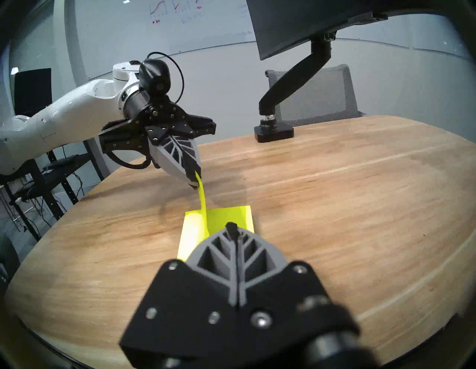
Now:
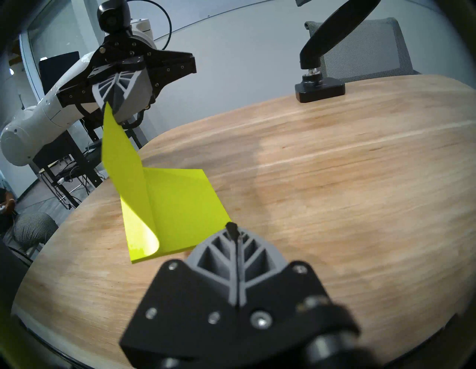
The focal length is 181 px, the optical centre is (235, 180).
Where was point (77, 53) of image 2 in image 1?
[49, 70]
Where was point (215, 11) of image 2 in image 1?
[186, 47]
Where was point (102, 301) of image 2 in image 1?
[98, 304]
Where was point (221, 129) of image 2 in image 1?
hidden
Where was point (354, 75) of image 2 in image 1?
[304, 117]
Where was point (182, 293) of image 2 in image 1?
on the gripper
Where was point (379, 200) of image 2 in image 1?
[311, 216]
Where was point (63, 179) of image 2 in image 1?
[21, 199]
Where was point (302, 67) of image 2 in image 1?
[260, 113]
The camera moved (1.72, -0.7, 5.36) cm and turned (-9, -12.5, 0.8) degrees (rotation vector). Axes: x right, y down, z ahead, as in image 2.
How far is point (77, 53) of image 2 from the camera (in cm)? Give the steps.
In image 1: (49, 70)
Lens distortion: too large to triangulate
Depth by eye ≈ 93.6 cm
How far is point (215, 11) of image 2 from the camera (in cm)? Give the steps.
In image 1: (186, 47)
Lens distortion: too large to triangulate
Depth by eye ≈ 122.4 cm
